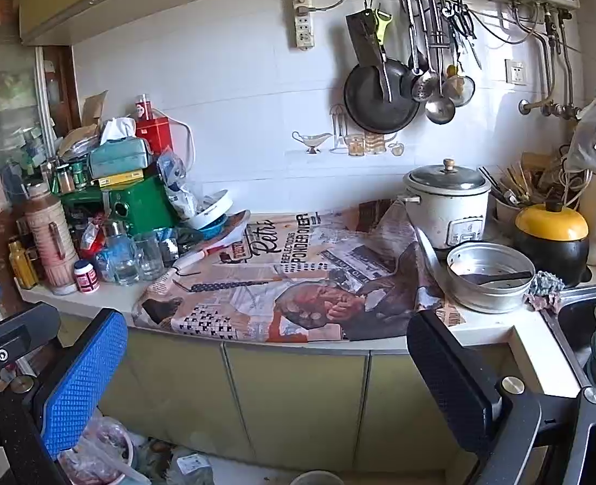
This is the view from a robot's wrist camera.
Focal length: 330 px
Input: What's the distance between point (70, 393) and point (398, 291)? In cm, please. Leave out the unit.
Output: 73.9
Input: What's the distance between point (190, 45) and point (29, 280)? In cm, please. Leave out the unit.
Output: 96.0
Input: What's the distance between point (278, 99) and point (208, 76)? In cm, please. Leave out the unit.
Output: 25.3
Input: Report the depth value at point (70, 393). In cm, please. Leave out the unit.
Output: 7.4
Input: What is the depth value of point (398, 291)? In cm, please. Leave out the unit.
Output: 74.7
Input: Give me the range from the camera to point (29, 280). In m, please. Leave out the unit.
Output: 0.818
